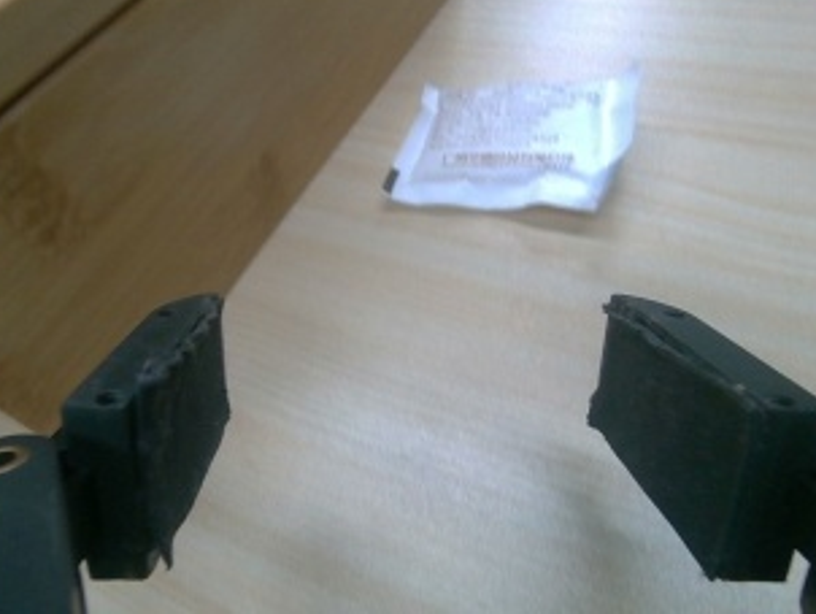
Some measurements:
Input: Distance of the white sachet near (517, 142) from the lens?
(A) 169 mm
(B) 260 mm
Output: A
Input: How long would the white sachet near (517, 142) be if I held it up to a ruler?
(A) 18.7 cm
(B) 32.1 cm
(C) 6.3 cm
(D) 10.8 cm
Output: C
